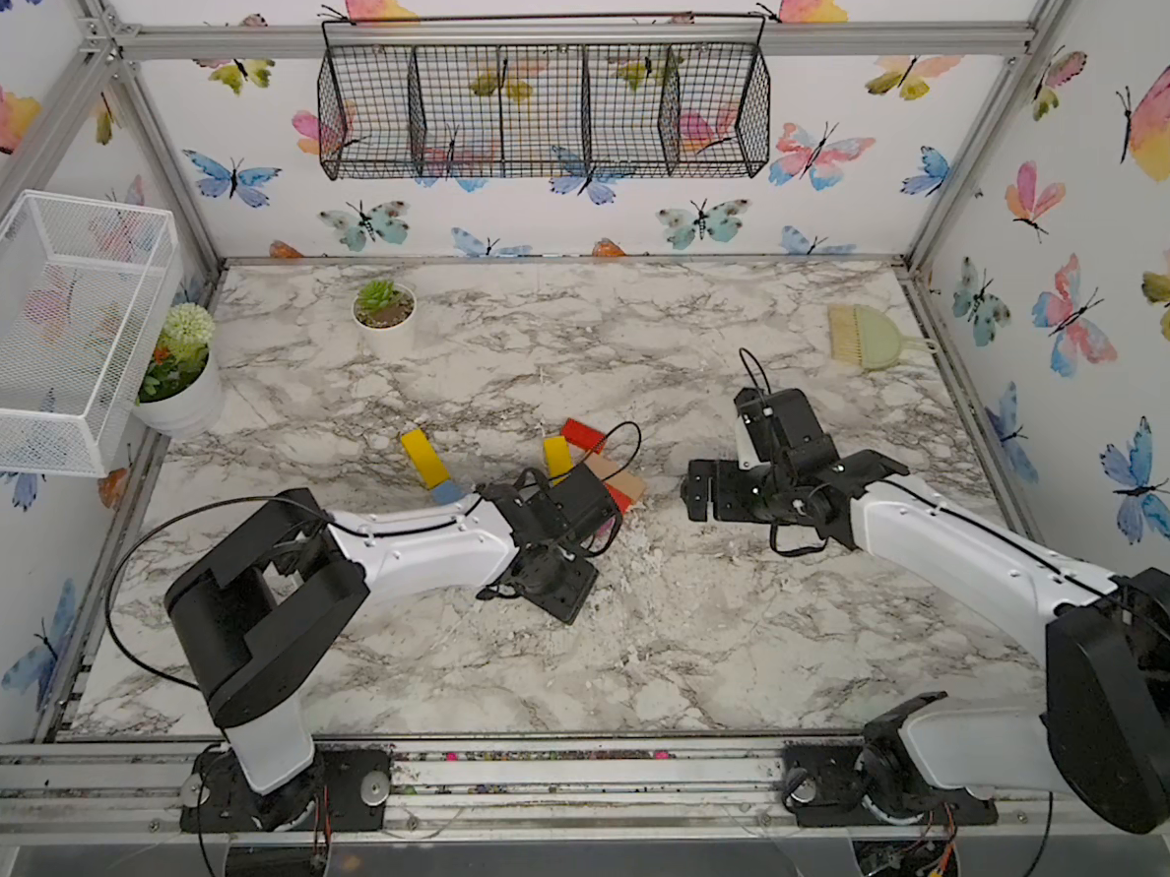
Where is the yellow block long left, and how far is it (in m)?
(434, 473), 0.983 m
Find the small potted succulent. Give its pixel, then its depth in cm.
(384, 309), 105.8 cm
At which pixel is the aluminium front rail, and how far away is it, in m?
(724, 782), 0.763 m
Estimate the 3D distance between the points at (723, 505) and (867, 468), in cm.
18.9
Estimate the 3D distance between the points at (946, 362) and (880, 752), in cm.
67.9
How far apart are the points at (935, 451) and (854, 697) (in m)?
0.364
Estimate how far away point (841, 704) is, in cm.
80.9
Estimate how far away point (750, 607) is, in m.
0.878
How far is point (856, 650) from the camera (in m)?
0.847
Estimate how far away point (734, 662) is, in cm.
84.0
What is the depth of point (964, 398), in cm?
110.4
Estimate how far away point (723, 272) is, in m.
1.223
